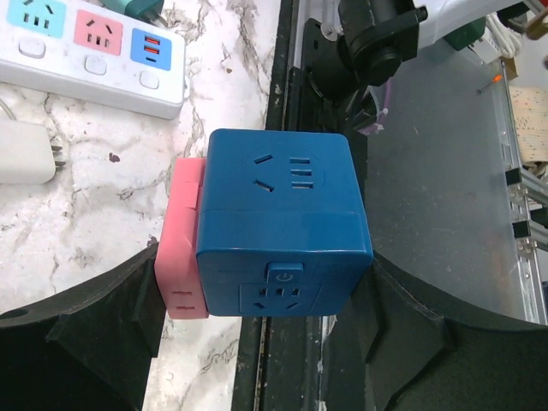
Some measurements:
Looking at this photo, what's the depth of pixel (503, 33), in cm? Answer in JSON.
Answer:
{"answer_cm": 72.9}
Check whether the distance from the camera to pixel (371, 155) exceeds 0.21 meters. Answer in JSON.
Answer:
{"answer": true}
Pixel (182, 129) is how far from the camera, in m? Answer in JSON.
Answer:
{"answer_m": 0.329}
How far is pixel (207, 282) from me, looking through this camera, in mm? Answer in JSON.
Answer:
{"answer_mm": 119}
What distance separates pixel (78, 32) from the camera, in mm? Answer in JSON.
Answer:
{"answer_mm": 268}
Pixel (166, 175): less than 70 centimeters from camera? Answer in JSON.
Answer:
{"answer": true}
